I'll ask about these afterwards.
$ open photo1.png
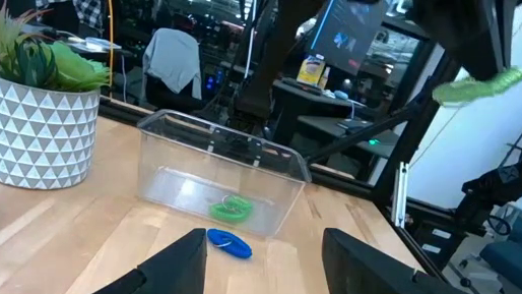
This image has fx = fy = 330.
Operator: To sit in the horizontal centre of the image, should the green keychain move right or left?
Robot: Left.
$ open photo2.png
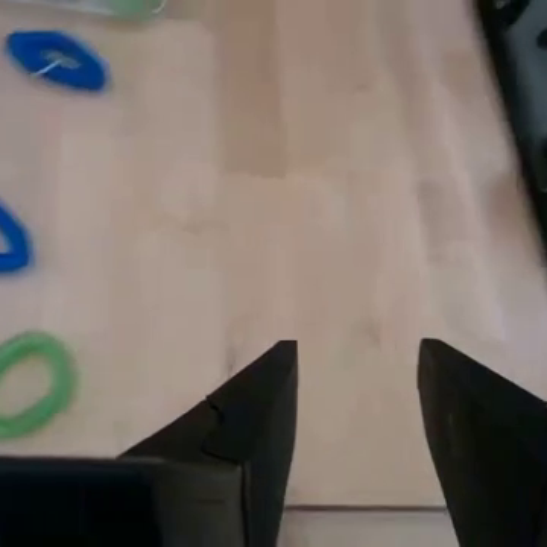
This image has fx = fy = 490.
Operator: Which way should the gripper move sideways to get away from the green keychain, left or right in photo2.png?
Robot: Right.
